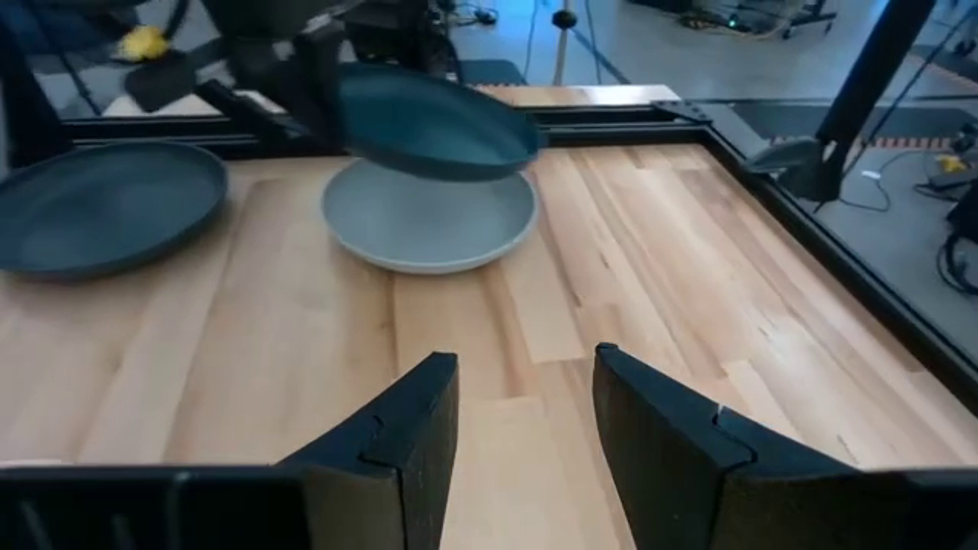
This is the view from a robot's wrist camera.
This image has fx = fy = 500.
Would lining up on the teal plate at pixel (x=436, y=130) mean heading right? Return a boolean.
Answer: False
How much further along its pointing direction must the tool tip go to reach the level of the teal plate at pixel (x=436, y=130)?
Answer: About 34.4 cm.
